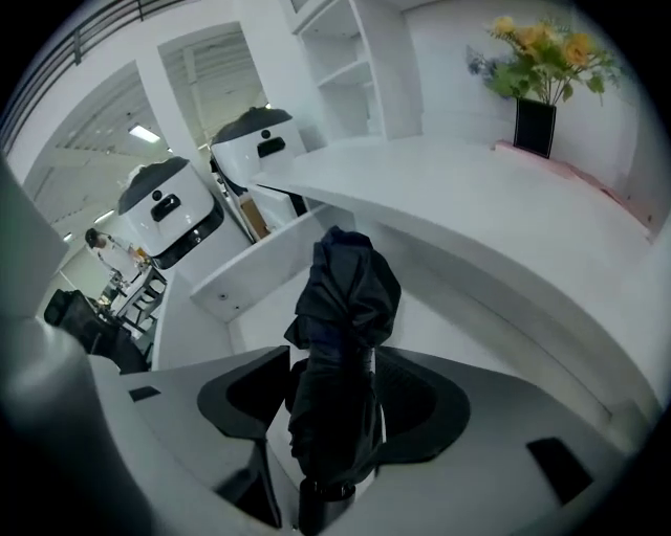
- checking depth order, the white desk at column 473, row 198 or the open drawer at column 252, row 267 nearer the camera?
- the white desk
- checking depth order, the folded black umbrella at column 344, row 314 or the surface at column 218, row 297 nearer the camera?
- the folded black umbrella at column 344, row 314
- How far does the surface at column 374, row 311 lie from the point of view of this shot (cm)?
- about 11.0 cm
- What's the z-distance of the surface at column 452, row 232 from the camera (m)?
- about 0.076 m
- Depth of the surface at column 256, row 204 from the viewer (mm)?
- about 503 mm
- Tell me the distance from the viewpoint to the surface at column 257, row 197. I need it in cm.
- about 41.8 cm
